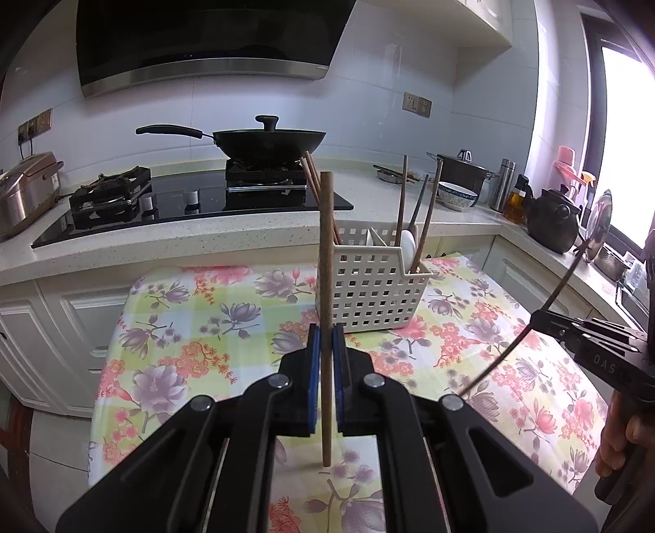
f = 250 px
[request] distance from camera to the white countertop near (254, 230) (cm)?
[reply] 41.1
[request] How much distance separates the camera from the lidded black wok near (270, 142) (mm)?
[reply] 519
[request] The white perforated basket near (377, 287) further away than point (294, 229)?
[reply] No.
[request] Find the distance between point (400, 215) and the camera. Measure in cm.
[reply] 33.8
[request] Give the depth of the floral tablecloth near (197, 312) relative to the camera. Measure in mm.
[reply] 361
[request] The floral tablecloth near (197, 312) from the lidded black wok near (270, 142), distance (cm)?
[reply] 40.1
